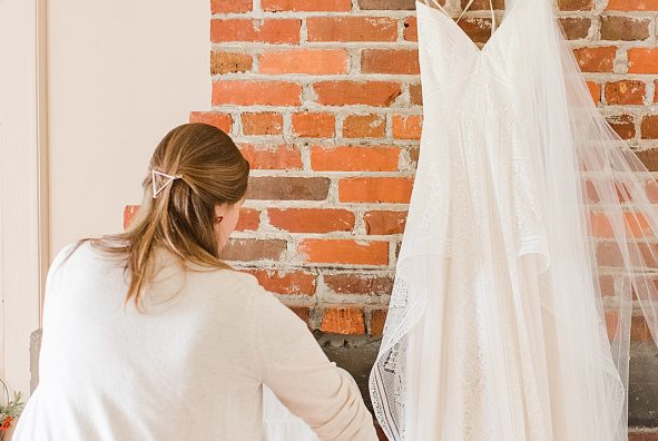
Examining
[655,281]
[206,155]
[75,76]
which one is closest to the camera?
[206,155]

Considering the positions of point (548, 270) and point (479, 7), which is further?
point (479, 7)

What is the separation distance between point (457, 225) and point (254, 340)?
46 cm

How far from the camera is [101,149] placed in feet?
7.93

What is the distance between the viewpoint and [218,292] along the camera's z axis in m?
1.22

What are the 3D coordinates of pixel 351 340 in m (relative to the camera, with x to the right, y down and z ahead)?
(0.05, 0.25, 1.71)

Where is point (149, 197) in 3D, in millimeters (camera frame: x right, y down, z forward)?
(-284, -35, 1317)

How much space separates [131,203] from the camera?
241 centimetres

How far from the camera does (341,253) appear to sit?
1789 millimetres

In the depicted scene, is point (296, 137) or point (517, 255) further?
point (296, 137)

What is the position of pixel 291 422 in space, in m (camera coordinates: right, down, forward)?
(-0.07, 0.40, 1.61)

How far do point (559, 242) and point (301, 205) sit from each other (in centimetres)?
58

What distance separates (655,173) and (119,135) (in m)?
1.46

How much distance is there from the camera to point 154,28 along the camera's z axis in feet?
7.93

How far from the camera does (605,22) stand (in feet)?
5.87

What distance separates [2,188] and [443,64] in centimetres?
147

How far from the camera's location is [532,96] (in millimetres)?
1506

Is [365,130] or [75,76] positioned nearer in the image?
[365,130]

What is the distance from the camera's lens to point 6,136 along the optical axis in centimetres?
243

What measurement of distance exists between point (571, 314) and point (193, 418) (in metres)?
0.68

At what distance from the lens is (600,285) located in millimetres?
1558

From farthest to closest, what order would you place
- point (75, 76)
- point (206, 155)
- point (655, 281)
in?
point (75, 76)
point (655, 281)
point (206, 155)

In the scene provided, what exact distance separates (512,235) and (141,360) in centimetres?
68
